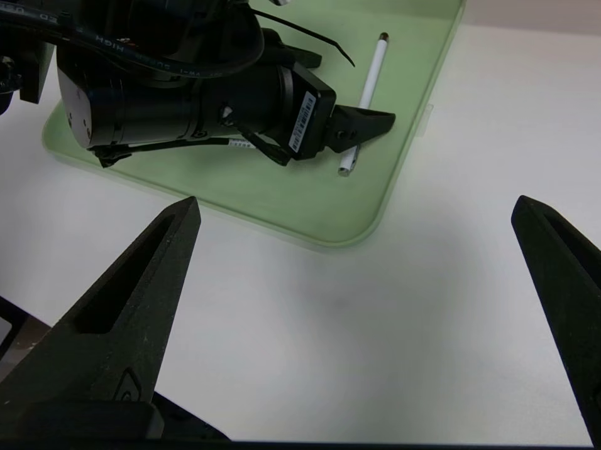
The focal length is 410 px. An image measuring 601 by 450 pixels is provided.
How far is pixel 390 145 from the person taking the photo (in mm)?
315

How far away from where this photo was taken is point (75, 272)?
373mm

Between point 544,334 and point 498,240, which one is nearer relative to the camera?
point 544,334

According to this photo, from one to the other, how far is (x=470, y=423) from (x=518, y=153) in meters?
0.183

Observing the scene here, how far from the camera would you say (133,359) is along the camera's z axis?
0.256ft

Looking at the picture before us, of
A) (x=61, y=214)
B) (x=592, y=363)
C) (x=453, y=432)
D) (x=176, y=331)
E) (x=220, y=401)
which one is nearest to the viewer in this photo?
(x=592, y=363)

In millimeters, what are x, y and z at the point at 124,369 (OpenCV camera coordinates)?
(-32, 26, 74)

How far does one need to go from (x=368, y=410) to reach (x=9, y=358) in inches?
17.89

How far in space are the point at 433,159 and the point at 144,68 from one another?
203 millimetres

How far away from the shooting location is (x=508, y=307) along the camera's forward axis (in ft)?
0.814

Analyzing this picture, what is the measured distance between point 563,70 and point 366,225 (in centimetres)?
18.8

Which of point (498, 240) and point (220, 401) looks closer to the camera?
point (498, 240)

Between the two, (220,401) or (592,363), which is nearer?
(592,363)

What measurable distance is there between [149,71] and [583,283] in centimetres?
20.3

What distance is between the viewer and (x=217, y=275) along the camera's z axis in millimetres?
324

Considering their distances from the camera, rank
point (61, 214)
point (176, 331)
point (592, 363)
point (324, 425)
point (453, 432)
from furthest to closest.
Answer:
point (61, 214), point (176, 331), point (324, 425), point (453, 432), point (592, 363)

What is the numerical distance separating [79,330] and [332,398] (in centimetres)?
21.8

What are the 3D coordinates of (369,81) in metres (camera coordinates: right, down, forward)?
(0.057, -0.118, 0.335)

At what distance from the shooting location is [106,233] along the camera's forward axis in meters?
0.378

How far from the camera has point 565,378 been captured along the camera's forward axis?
225 mm

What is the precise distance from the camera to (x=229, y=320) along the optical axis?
1.008ft

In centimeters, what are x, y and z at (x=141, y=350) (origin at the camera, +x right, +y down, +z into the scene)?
(-3.1, 2.5, 8.2)

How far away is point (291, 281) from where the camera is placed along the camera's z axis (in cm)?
30.2
